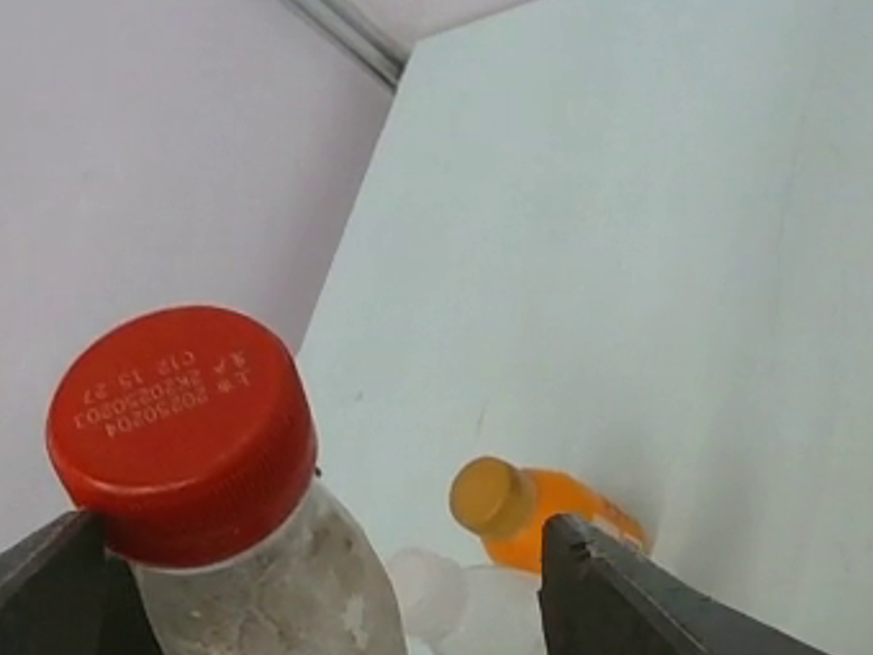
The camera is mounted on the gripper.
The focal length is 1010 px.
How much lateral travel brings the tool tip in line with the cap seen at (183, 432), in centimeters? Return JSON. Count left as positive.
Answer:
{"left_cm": 1.9}
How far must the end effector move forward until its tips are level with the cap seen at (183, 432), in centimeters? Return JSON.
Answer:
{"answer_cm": 0.9}
